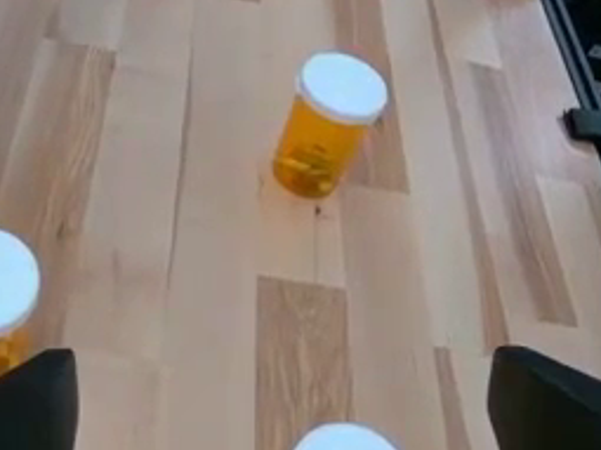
1. Sanity check: how long is the pill bottle seen at [340, 102] really (mm)?
76
2. Teleop here, how wide is the pill bottle seen at [340, 102] so I can set the jaws (mm)?
39
3. What is the distance between the camera and the pill bottle seen at [340, 102] (mm)?
369
